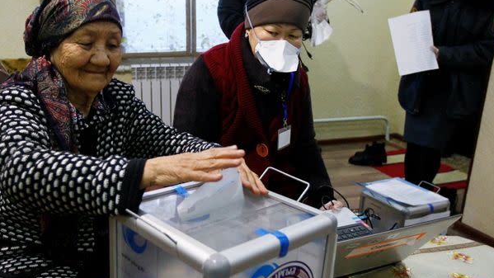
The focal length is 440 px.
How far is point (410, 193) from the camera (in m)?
1.394
